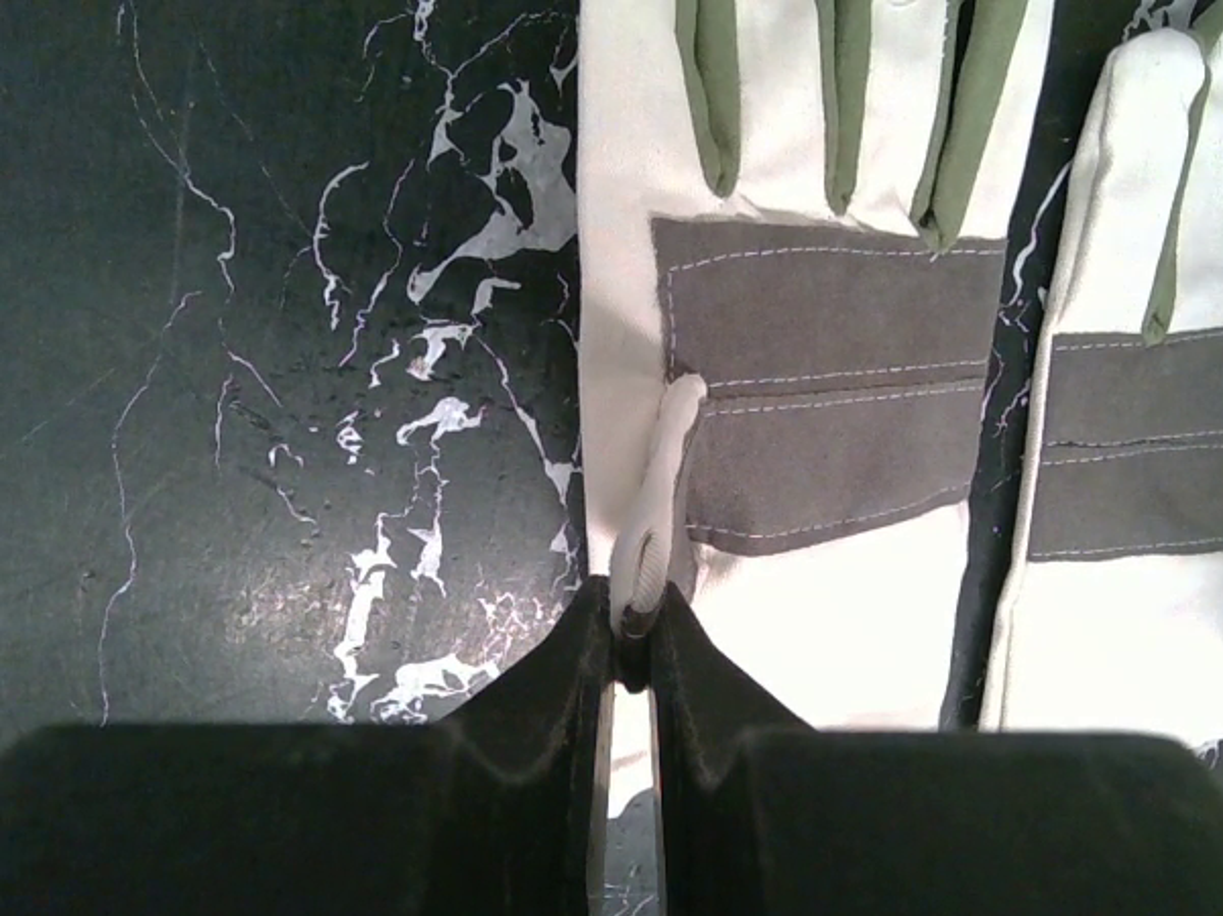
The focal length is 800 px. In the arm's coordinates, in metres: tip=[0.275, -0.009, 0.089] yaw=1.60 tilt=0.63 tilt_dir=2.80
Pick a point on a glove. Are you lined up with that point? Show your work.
Glove: at (802, 163)
Spot straight below the gripper: (562, 482)
Error right in the image ≈ 0.054 m
Error up in the image ≈ 0.081 m
Image right, in the arm's axes = (cos(yaw), sin(yaw)) = (cos(1.60), sin(1.60)) = (-0.029, 1.000)
Image up, in the arm's axes = (-sin(yaw), cos(yaw)) = (-1.000, -0.029)
Move = error right × image right + error up × image up = 0.054 × (-0.029, 1.000) + 0.081 × (-1.000, -0.029) = (-0.083, 0.052) m
Target = tip + move = (0.275, -0.009) + (-0.083, 0.052) = (0.192, 0.043) m
Distance to move = √((-0.083)² + 0.052²) = 0.098 m
Lined up (within 0.02 m)? 0.098 ≥ 0.02, so no
